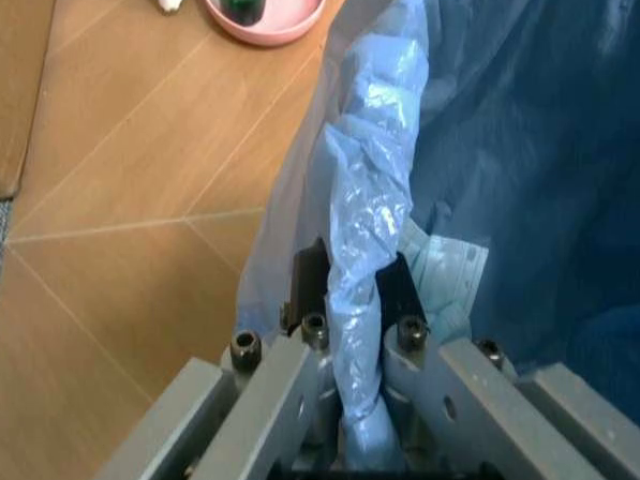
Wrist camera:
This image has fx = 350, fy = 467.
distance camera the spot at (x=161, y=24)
0.521 m
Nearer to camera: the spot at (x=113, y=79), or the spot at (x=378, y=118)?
the spot at (x=378, y=118)
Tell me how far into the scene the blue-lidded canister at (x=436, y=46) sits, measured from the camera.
not in the image
